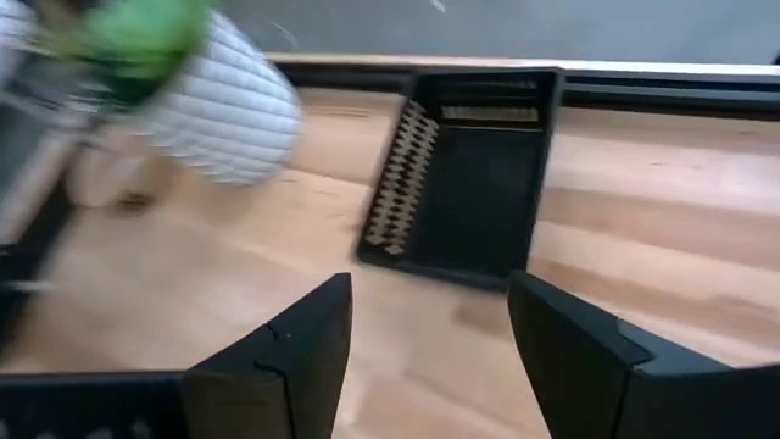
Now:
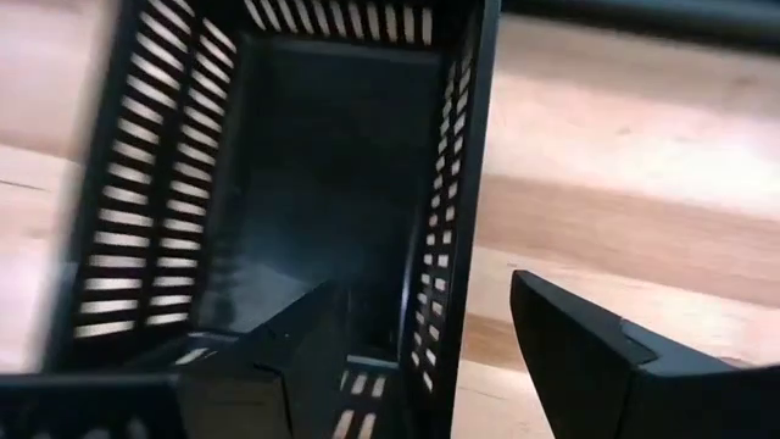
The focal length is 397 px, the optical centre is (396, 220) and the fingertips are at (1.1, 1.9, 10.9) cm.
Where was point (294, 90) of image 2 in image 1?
[464, 150]
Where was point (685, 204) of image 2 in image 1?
[698, 204]
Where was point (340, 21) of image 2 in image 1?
[490, 114]
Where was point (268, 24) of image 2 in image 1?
[455, 119]
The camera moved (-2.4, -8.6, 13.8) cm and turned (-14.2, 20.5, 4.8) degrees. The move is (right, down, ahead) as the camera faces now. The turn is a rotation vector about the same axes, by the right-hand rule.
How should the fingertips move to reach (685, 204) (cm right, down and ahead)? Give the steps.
In image 1: (698, 204)
Lens distortion: small
Corrected for the turn = (698, 204) rotated by (14.2, -20.5, -4.8) degrees = (517, 96)
Disparity in x = 517 - 685 = -168 px
Pixels from centre = 517 - 396 = 121 px
Depth = (focal length * move right - pixels from centre * move ahead) / disparity = (397 * (-2.4) - 121 * 13.8) / (-168) = (-952.8 - 1669.8) / (-168) = -2622.6 / (-168) = 15.6 cm
Right of the camera = (x - centre x) * depth / focal length = (685 - 396) * 15.6 / 397 = 11.4 cm
Down from the camera = (y - centre y) * depth / focal length = (204 - 220) * 15.6 / 397 = -0.6 cm
From the fingertips = (right, down, depth) - fingertips = (11.4, -0.6, 15.6) - (1.1, 1.9, 10.9) = (10.3, -2.5, 4.7) cm
Between the fingers? no
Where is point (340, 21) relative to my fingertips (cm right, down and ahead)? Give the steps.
In image 1: (490, 114)
Lens distortion: small
Corrected for the turn = (490, 114) rotated by (14.2, -20.5, -4.8) degrees = (333, -2)
Disparity in y = -2 - 21 = -23 px
Pixels from centre = -2 - 220 = -222 px
Depth = (focal length * move down - pixels from centre * move ahead) / disparity = (397 * (-8.6) - (-222) * 13.8) / (-23) = (-3414.2 - (-3063.6)) / (-23) = -350.6 / (-23) = 15.2 cm
Right of the camera = (x - centre x) * depth / focal length = (340 - 396) * 15.2 / 397 = -2.1 cm
Down from the camera = (y - centre y) * depth / focal length = (21 - 220) * 15.2 / 397 = -7.6 cm
From the fingertips = (right, down, depth) - fingertips = (-2.1, -7.6, 15.2) - (1.1, 1.9, 10.9) = (-3.2, -9.5, 4.3) cm
Between the fingers? no
